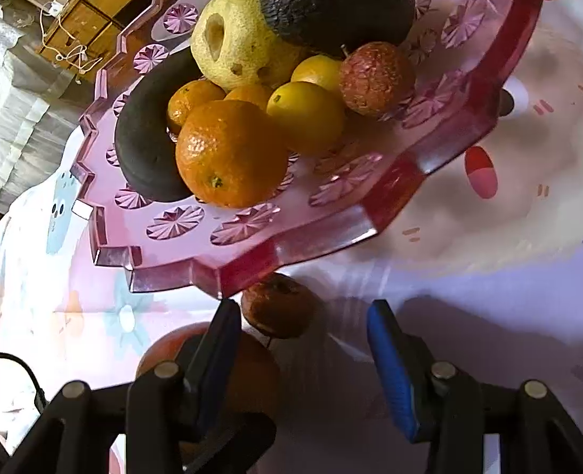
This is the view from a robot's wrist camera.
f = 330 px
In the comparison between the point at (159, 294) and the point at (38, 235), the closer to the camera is the point at (159, 294).
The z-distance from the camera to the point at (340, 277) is 15 cm.
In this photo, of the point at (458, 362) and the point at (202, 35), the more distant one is the point at (202, 35).
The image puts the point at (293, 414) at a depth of 14 cm.
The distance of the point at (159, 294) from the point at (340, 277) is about 13 cm.
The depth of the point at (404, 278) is 13 cm.
